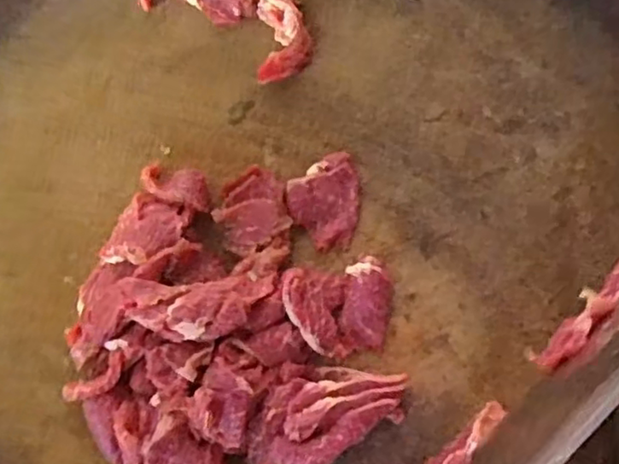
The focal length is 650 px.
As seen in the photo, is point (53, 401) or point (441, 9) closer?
point (53, 401)

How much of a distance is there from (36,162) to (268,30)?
0.15m

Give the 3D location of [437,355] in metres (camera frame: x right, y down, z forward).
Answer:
(0.065, 0.063, 0.330)

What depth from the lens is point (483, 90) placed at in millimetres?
359

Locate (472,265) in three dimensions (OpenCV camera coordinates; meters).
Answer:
(0.085, 0.018, 0.340)

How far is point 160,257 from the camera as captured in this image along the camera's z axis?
0.31 m

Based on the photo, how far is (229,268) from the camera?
1.115 ft

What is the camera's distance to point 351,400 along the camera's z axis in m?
0.31

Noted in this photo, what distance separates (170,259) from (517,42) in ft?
0.74

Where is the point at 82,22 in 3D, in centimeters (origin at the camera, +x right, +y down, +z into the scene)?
(-12.8, -11.9, 36.8)

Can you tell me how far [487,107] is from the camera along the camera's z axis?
0.36 meters

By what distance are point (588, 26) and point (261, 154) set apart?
194mm

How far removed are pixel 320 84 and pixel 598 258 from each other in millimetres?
174

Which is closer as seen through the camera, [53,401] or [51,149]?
[53,401]

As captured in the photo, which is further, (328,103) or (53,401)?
(328,103)

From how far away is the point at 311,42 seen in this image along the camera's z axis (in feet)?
1.18

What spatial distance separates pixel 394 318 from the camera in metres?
0.34

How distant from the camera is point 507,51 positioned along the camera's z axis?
362 mm

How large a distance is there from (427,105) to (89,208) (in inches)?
7.59

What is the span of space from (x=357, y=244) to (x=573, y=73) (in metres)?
0.15

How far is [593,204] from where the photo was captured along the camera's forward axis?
0.34 meters
